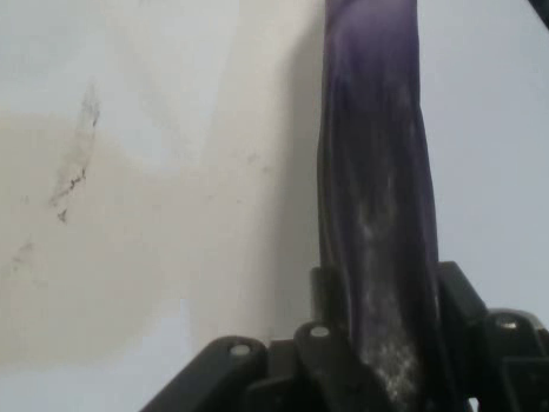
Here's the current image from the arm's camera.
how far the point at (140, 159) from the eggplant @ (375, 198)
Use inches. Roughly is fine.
4
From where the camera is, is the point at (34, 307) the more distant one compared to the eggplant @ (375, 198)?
Yep.
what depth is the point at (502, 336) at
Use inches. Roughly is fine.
5
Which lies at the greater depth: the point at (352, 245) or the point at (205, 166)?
point at (205, 166)
